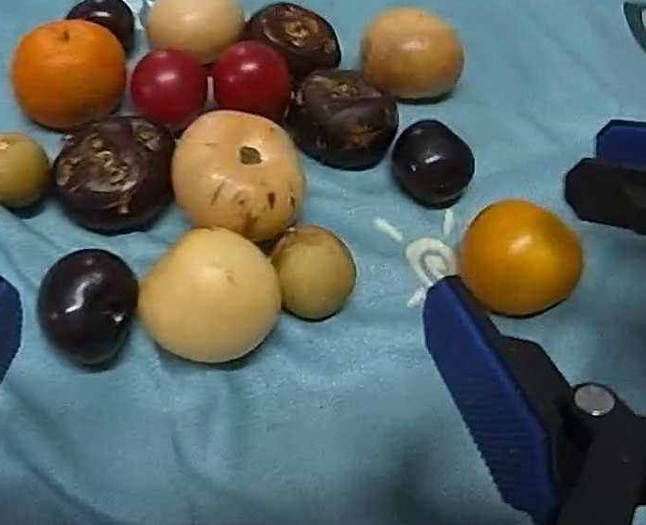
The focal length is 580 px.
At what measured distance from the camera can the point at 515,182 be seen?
22.7 cm

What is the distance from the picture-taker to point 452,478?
0.154 metres

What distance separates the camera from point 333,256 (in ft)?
0.563

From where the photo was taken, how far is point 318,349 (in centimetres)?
17.4

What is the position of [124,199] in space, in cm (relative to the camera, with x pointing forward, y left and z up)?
(17.0, 6.1, 1.8)

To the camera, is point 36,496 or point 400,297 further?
point 400,297

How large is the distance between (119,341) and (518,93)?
0.685 feet

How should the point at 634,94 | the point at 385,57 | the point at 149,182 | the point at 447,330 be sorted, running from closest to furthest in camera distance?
the point at 447,330
the point at 149,182
the point at 385,57
the point at 634,94

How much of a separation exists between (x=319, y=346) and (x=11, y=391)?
0.091 metres

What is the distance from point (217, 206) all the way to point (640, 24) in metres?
0.301

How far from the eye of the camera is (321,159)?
0.689 feet

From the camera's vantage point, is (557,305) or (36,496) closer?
(36,496)

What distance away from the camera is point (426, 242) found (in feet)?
0.668

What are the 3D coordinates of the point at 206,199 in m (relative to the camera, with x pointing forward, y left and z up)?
(0.166, 0.034, 0.018)

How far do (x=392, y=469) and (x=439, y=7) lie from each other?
23.4 cm

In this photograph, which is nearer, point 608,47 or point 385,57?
point 385,57

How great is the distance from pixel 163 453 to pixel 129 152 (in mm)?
94

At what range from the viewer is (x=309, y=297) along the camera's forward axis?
0.170m

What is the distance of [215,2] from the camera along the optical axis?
0.709ft

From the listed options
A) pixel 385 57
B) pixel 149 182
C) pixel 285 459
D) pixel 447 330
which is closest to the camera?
pixel 447 330

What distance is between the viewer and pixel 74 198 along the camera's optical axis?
0.554 ft

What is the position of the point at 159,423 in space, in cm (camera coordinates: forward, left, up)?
(15.2, 4.3, -4.6)

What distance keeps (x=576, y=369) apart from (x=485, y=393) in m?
0.098
